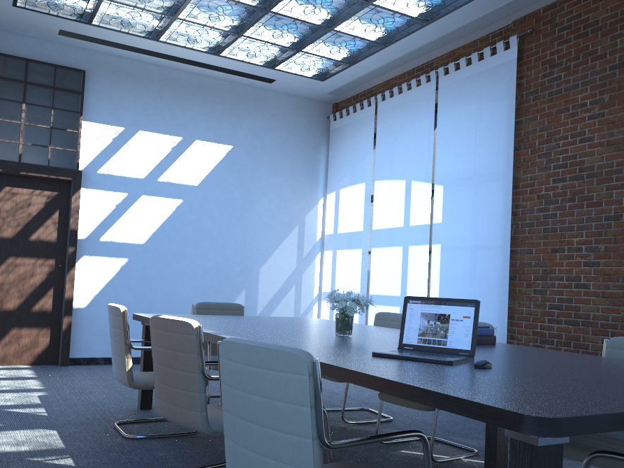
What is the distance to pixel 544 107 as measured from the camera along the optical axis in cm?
603

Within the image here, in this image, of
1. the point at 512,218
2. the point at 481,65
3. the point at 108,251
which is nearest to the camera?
the point at 512,218

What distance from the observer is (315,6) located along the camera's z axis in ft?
21.4

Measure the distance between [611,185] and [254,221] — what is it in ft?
16.6

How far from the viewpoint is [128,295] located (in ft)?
26.6

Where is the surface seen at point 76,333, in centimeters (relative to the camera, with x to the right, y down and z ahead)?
(-295, 125, 778)

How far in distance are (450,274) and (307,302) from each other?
119 inches

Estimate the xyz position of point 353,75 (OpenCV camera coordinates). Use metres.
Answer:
(0.57, -2.13, 8.42)

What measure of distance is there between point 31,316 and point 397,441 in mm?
5147

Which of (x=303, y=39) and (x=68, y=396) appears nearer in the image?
(x=68, y=396)

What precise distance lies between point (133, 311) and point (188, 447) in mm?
4311

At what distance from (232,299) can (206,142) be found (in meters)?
2.24

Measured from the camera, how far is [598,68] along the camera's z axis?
5534 millimetres

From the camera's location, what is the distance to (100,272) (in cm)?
796

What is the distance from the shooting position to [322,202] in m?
9.59

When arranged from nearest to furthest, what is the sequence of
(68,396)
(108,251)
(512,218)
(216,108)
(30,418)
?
(30,418), (68,396), (512,218), (108,251), (216,108)

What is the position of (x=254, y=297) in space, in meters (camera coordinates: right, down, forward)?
(-0.84, 0.92, 8.95)

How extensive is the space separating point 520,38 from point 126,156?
5.01m

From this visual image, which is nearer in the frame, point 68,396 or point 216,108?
point 68,396

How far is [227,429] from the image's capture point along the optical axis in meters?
2.17

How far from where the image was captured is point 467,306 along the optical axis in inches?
113

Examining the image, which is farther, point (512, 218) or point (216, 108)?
point (216, 108)

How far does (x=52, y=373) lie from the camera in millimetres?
7019
